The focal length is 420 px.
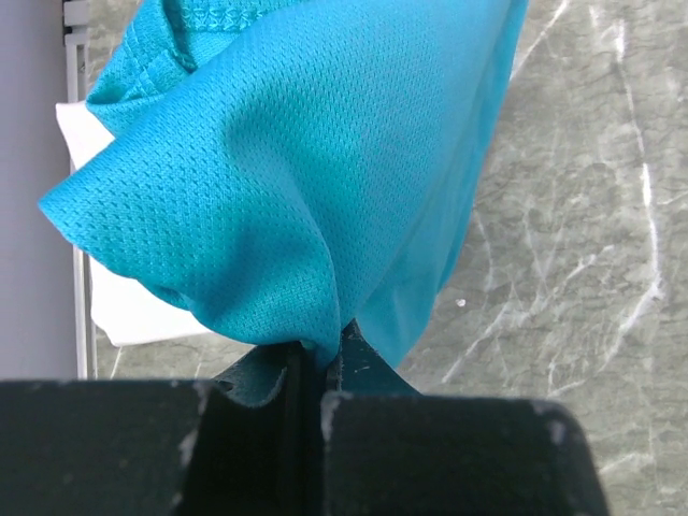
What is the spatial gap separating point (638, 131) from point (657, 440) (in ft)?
0.779

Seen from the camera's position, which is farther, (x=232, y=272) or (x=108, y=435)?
(x=232, y=272)

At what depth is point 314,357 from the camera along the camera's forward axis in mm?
94

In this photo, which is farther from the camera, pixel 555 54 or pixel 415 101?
pixel 555 54

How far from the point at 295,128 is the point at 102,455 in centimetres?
7.8

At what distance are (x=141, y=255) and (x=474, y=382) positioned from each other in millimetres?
312

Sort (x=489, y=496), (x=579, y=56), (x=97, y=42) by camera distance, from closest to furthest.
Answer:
(x=489, y=496) → (x=579, y=56) → (x=97, y=42)

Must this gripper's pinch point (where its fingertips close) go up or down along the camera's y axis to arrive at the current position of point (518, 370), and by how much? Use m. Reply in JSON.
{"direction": "down", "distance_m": 0.070}

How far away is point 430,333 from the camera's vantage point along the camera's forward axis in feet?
1.120

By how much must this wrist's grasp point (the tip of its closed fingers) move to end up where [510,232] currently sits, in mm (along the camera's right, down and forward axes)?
(138, -40, 181)

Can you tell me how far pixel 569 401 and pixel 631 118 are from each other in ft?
0.732

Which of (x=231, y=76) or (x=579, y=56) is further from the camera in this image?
(x=579, y=56)

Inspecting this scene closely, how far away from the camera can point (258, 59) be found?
3.50 inches

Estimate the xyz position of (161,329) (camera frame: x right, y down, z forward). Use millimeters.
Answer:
(-152, 58, 352)

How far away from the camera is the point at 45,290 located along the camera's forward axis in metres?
0.375

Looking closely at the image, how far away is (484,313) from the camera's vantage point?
0.335m

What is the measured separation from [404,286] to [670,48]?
0.306 m

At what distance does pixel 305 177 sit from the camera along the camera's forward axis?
3.87 inches

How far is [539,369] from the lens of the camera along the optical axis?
331 mm

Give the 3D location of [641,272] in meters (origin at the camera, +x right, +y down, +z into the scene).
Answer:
(0.229, 0.009, 0.319)

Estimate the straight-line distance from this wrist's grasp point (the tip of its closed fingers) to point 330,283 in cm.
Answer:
5.3

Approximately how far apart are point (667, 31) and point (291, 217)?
37.2cm

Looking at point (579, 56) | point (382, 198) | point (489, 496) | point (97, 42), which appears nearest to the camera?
point (489, 496)

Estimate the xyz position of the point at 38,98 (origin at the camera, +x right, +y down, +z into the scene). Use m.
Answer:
(-0.272, -0.145, 0.372)

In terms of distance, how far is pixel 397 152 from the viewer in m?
0.113

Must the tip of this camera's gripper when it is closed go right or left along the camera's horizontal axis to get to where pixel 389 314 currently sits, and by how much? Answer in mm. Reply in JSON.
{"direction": "right", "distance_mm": 25}

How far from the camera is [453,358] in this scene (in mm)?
340
